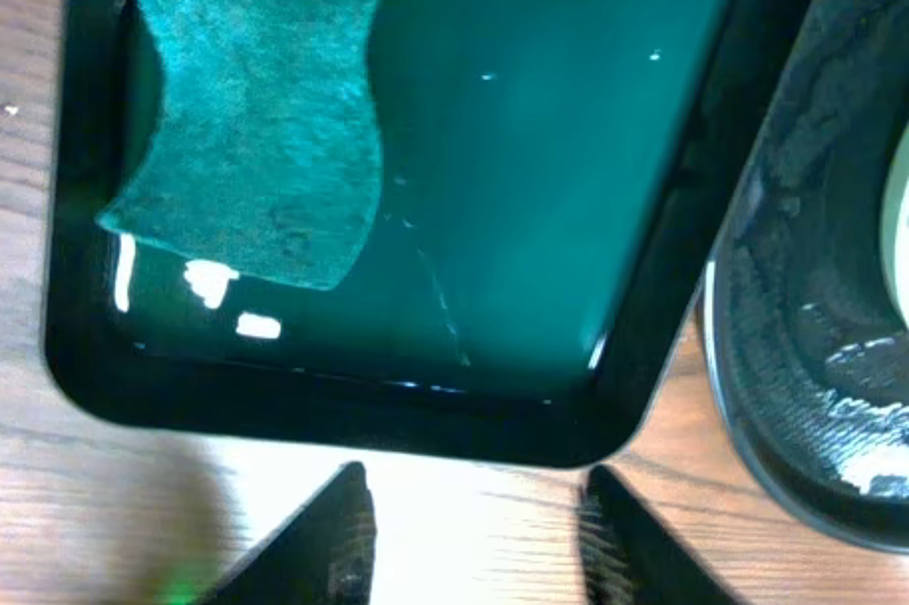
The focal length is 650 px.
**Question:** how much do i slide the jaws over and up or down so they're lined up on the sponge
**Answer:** Shift it 0.060 meters to the left and 0.014 meters up.

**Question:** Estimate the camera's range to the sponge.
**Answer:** It's roughly 0.177 meters from the lens.

